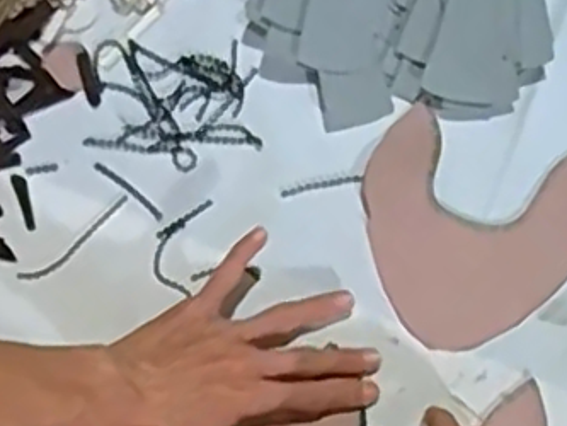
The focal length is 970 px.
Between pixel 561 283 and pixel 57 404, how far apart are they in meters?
0.34

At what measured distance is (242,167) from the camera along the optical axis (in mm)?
688

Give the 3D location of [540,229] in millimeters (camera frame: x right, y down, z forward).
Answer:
(178, 11, 667)

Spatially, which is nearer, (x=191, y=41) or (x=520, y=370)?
(x=520, y=370)

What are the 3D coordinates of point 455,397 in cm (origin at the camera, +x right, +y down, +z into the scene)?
(11.4, 12.3, 64.2)

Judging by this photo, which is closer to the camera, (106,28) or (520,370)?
(520,370)

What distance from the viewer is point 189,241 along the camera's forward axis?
2.219 feet

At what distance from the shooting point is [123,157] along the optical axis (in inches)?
27.25

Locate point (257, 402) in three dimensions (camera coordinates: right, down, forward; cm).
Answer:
(-1.6, 11.8, 60.7)

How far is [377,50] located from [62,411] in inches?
13.17

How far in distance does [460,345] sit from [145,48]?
0.31 meters

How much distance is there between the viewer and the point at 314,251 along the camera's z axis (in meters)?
0.67

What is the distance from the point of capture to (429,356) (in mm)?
652

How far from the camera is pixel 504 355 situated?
64.9 centimetres

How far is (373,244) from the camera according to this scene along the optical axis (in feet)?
2.19

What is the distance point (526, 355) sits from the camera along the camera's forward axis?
64.7cm

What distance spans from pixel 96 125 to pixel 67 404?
0.25 metres

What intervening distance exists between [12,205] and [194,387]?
203 millimetres

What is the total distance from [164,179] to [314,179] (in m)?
0.10

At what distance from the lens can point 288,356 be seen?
2.061 ft
